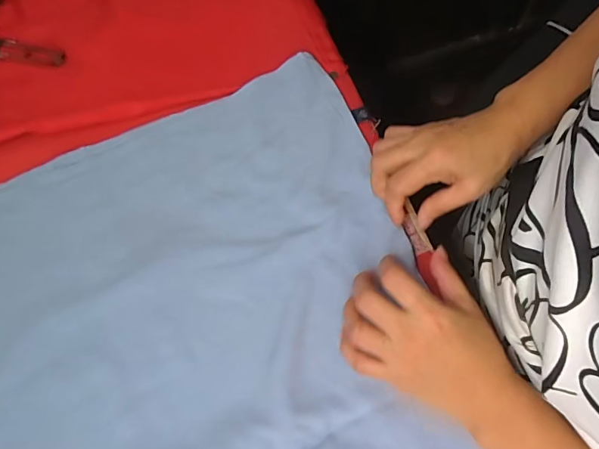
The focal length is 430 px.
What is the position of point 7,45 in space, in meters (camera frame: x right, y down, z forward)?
(-0.301, -0.186, 0.480)

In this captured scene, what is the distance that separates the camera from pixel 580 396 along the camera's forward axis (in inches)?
8.92

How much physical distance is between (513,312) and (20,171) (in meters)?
0.445

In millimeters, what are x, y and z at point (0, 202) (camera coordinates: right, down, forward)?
(-270, -20, 421)

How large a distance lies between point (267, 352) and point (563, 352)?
0.734 feet

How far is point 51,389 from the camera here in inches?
14.59

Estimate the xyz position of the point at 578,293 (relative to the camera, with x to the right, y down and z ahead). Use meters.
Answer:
(0.140, 0.035, 0.206)

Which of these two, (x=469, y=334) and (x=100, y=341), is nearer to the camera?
(x=469, y=334)

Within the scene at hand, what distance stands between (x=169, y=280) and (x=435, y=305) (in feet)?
0.748

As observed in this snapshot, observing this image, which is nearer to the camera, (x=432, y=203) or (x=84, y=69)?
(x=432, y=203)

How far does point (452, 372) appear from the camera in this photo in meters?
0.295

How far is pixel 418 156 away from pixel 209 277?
207 millimetres

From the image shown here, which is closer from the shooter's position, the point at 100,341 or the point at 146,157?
the point at 100,341

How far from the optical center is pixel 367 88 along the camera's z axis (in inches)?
48.98

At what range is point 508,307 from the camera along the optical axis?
303 mm

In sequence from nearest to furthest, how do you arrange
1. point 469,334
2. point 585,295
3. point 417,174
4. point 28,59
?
point 585,295
point 469,334
point 417,174
point 28,59

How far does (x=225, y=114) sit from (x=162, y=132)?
62 millimetres

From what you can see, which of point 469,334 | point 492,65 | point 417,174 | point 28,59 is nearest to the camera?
point 469,334

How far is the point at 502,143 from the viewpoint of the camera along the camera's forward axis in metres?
0.327

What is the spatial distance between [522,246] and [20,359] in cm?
40.3

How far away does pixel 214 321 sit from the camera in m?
0.380

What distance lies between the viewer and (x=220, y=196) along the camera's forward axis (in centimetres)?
40.7

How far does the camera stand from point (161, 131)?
431 millimetres
